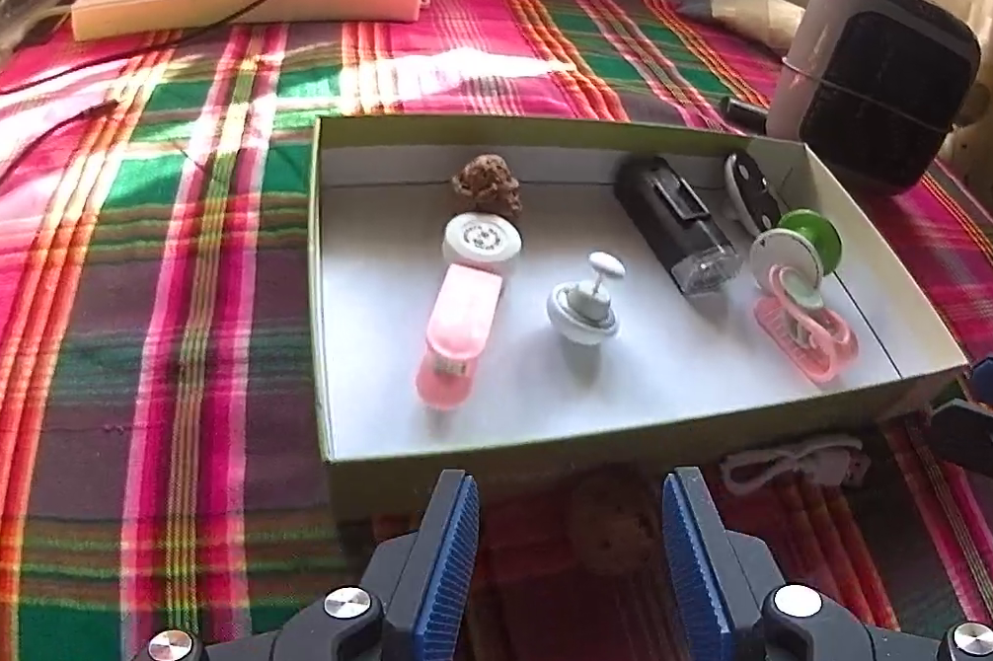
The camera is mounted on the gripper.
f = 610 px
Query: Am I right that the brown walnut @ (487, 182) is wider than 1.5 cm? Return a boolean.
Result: True
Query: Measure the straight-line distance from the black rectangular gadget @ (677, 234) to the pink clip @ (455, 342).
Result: 11.3 cm.
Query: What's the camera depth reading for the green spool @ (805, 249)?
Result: 23.4 cm.
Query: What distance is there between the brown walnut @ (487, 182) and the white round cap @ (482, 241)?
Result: 2.5 cm.
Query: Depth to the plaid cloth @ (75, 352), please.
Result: 15.8 cm.
